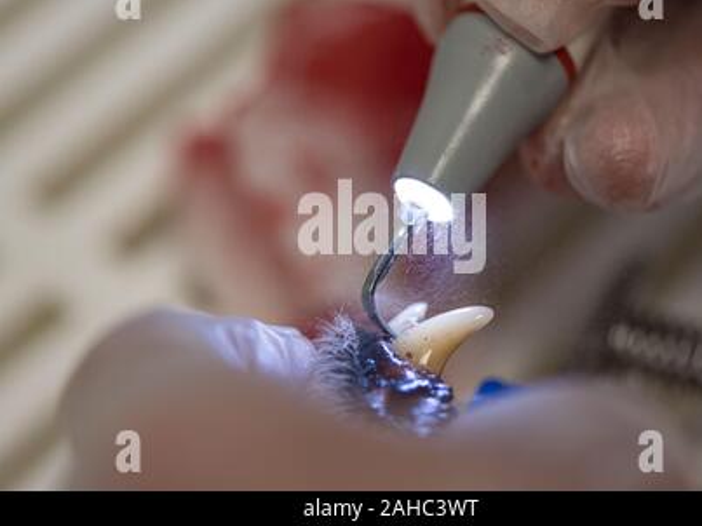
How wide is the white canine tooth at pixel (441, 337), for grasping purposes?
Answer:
0.6 centimeters
